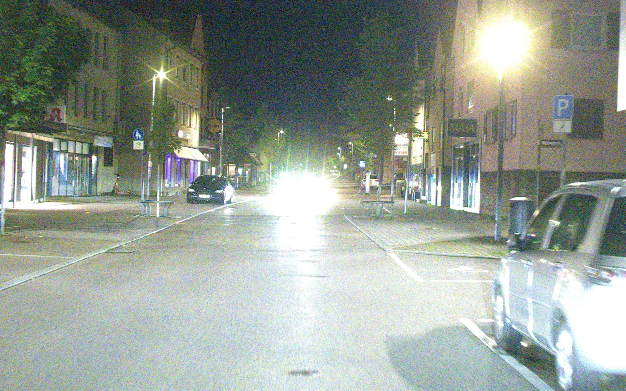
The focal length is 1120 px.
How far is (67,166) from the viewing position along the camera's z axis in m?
56.2

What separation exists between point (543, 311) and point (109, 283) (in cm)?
906

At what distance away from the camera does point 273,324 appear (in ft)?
38.6

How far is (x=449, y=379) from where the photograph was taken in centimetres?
867

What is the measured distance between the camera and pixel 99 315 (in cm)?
1240

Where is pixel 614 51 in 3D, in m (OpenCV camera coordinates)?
(9.93, -4.54, 36.55)

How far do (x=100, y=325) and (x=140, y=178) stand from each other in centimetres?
5626

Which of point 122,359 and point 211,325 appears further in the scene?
point 211,325

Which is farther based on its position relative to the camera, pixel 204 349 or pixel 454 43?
pixel 454 43

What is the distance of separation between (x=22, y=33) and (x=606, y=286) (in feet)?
62.8

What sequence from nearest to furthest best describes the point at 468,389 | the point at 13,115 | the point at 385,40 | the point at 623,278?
the point at 623,278 → the point at 468,389 → the point at 13,115 → the point at 385,40

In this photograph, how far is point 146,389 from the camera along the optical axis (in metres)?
8.11

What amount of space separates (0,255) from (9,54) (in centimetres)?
541

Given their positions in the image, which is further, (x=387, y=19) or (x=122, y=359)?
(x=387, y=19)

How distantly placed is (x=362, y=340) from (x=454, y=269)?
29.7 ft

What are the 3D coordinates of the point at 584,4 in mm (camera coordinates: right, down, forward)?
(8906, -6060, 36417)

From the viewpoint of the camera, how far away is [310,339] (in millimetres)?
10687

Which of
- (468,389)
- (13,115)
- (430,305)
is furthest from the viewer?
(13,115)

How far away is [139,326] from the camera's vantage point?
37.8ft

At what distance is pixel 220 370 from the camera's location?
9010 millimetres

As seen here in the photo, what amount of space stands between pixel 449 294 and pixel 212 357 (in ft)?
20.4

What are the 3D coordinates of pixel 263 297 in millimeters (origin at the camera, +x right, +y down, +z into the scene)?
(-615, 1374, 14531)

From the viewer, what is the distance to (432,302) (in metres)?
14.1
